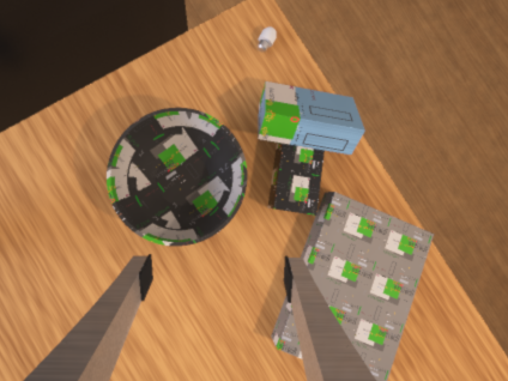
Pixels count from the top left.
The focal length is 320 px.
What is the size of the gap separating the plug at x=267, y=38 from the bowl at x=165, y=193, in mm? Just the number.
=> 146
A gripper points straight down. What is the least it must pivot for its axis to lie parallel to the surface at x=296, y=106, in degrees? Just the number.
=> 51
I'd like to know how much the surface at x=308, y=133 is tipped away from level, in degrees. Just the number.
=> 51
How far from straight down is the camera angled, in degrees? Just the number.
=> 8
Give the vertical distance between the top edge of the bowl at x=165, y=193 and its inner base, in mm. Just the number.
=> 66
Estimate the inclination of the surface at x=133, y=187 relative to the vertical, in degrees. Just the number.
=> 39
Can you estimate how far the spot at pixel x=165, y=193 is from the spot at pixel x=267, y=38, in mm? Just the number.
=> 266
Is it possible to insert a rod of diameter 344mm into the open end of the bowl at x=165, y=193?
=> No.
